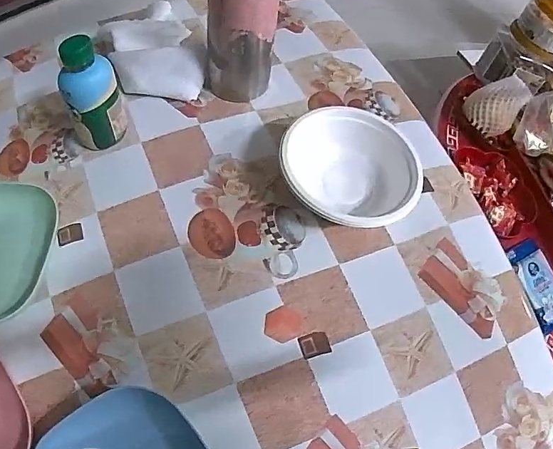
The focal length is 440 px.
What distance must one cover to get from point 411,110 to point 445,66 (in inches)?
43.99

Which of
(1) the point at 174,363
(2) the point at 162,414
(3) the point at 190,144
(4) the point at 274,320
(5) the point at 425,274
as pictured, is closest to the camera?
(2) the point at 162,414

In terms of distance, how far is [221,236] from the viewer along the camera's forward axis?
15.24 inches

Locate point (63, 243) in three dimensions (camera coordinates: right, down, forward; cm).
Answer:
(-19.3, 0.9, 36.8)

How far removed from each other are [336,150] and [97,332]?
279 millimetres

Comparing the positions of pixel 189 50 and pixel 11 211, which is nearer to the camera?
pixel 11 211

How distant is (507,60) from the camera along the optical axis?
0.744 meters

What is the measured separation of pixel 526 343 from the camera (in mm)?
368

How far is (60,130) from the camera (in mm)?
431

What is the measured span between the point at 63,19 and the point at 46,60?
112.4 cm

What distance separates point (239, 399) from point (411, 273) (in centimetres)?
19.4

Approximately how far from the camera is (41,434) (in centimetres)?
28.5

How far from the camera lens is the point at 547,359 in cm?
36.5

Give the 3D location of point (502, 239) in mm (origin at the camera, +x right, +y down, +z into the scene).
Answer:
(349, 4, 620)

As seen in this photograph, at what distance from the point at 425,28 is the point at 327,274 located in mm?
1515

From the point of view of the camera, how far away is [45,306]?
338 mm

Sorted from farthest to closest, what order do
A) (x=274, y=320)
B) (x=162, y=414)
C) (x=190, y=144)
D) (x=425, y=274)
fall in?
(x=190, y=144) → (x=425, y=274) → (x=274, y=320) → (x=162, y=414)

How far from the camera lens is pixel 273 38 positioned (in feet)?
1.359

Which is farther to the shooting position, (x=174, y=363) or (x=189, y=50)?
(x=189, y=50)

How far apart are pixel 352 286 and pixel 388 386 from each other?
0.302 feet

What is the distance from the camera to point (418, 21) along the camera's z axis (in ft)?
5.071

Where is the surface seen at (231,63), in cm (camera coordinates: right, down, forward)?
(-4.2, -16.5, 42.2)

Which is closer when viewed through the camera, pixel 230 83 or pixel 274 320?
pixel 274 320
